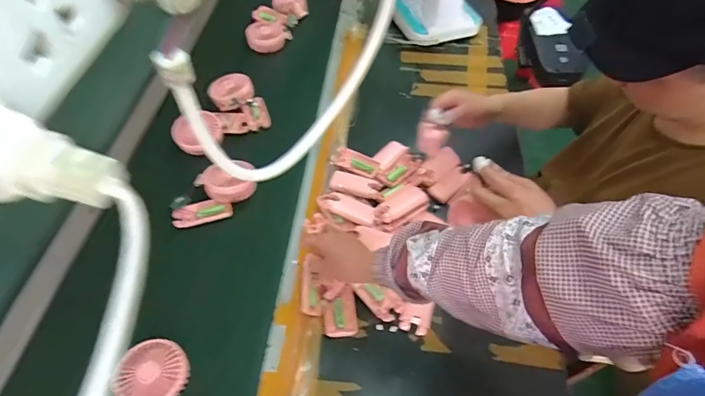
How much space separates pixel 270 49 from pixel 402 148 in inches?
18.47

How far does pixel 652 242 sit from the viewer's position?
0.870 feet

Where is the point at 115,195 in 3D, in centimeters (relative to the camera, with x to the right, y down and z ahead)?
(-5.3, -0.1, 9.3)

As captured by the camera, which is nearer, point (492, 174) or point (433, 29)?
point (492, 174)

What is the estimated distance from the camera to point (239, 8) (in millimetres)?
1756

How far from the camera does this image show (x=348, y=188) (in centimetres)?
79.7

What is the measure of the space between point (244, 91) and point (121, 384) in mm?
628

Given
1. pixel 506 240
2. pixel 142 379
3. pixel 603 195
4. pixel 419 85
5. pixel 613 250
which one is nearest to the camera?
pixel 613 250

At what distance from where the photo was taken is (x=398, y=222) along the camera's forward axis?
737mm

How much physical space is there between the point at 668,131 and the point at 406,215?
39.2 cm

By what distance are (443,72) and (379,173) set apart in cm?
41.1

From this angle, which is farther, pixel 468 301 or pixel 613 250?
pixel 468 301

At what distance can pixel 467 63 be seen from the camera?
42.84 inches

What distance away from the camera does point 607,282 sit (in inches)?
11.01

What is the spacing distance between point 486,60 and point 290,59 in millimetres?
527

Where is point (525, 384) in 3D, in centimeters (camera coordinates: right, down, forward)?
(26.4, 28.5, 63.3)

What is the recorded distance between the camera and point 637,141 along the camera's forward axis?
0.597 metres

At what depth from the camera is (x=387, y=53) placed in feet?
3.644

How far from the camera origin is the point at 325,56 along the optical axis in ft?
3.914

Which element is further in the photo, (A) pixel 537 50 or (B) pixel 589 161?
(B) pixel 589 161

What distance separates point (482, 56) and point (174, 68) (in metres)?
1.086

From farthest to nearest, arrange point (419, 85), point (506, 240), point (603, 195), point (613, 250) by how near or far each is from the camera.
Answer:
point (419, 85), point (603, 195), point (506, 240), point (613, 250)

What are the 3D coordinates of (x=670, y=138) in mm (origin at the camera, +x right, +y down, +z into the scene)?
(412, -77, 537)
